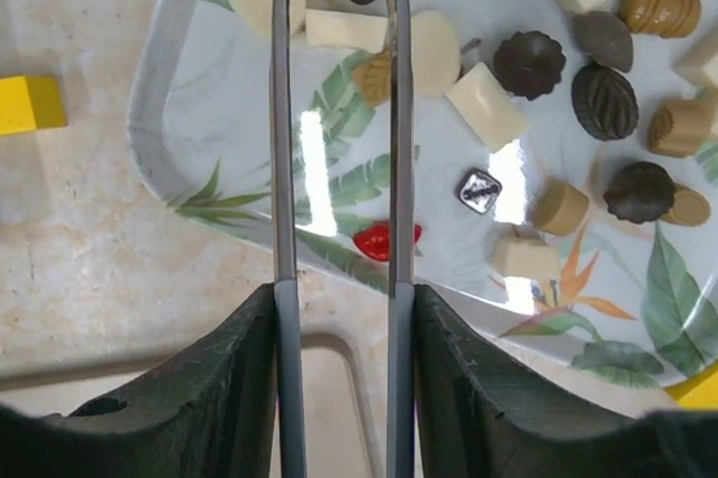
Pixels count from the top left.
L/R offset to the leaf-print tray at column 637, row 316 from the tips? Use cm.
Answer: Right 14.3 cm.
What's the forward offset of the leaf-print tray at column 637, row 316 from the fingertips along the tool axis? Use cm.
Answer: 6.4 cm.
Looking at this photo, what's the depth of the dark chocolate at column 641, row 186? Use cm.
Answer: 24.7 cm.
How far does the dark chocolate at column 641, row 186 sit to either side of the jaws? Use cm.
Answer: Right 12.6 cm.
